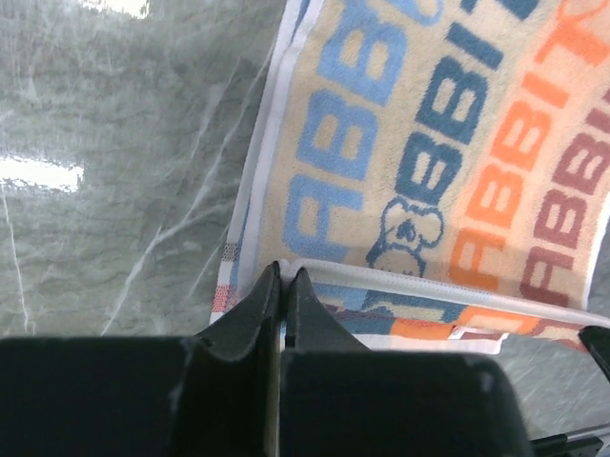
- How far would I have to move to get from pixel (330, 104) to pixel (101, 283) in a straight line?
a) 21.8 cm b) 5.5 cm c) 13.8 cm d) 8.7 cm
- c
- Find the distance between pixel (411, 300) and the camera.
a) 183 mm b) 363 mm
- a
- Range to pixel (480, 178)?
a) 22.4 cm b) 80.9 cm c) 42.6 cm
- a
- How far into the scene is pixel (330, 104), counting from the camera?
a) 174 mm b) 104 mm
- a
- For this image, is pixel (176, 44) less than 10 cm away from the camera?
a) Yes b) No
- b
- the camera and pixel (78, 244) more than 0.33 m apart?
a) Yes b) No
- b
